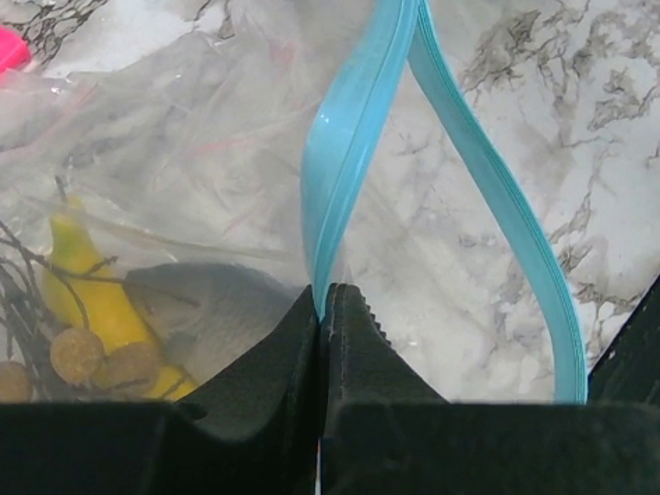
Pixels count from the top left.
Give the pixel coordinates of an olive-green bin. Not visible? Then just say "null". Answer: null
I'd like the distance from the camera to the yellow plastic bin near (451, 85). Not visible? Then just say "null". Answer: null
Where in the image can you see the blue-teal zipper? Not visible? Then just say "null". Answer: (360, 105)
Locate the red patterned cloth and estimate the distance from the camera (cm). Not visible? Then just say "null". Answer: null
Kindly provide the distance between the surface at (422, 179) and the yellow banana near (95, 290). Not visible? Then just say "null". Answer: 20.6 centimetres
